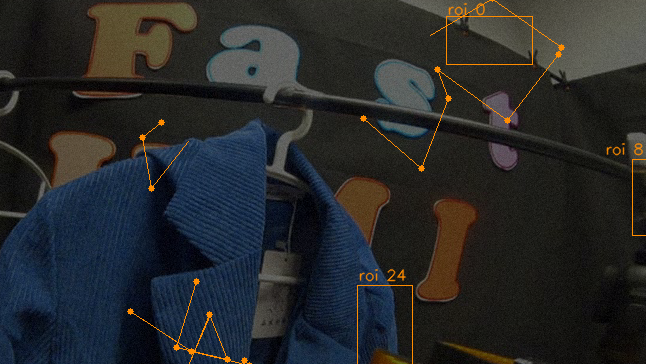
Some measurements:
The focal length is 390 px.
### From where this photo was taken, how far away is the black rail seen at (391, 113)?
approx. 32.8 centimeters

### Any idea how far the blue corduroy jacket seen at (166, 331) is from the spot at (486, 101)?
approx. 107.6 centimeters

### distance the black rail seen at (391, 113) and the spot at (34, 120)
approx. 74.4 centimeters

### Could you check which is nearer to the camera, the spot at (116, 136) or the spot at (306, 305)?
the spot at (306, 305)

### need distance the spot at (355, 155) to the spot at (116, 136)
approx. 52.4 centimeters

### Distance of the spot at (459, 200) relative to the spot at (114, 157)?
approx. 83.0 centimeters

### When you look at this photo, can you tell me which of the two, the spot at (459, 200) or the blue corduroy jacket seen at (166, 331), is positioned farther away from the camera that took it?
the spot at (459, 200)

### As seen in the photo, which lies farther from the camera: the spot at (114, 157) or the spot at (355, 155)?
the spot at (355, 155)

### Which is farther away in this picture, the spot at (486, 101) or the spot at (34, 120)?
the spot at (486, 101)

